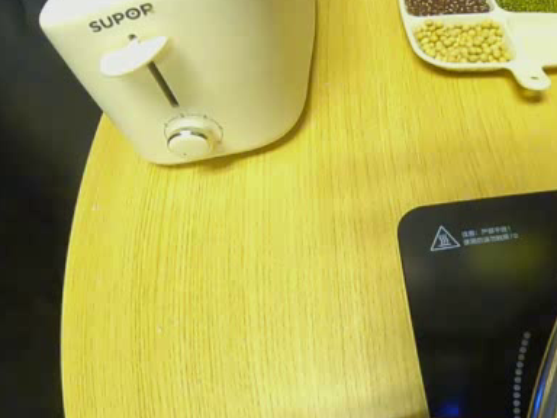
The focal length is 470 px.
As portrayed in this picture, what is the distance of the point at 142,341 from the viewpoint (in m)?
0.264

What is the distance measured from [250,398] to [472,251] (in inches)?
5.66

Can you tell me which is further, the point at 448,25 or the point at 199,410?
the point at 448,25

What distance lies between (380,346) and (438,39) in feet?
0.815

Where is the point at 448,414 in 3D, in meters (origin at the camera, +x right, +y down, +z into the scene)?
(0.065, 0.096, 0.163)

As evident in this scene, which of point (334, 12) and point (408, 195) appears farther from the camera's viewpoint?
point (334, 12)

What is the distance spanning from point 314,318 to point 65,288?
0.609 feet

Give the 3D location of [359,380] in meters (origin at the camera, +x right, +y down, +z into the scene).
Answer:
(0.036, 0.098, 0.217)

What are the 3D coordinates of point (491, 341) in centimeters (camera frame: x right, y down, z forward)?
(8.5, 6.3, 16.9)

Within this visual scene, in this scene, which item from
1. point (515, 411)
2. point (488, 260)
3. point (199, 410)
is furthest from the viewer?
point (199, 410)

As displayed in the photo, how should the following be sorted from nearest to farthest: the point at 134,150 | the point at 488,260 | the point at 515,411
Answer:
the point at 515,411 < the point at 488,260 < the point at 134,150

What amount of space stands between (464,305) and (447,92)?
18.5cm

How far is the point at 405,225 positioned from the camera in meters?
0.204

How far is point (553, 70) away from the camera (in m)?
0.288

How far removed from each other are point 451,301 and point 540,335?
0.042 m

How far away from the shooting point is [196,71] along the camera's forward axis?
226mm

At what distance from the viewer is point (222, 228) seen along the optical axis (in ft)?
0.931

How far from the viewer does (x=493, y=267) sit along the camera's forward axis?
0.182m

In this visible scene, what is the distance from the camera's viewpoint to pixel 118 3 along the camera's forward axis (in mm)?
181

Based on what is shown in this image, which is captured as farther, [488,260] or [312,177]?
[312,177]

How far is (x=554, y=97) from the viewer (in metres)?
0.274

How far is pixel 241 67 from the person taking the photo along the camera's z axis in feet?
0.754

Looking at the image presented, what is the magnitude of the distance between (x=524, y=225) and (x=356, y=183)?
112 mm
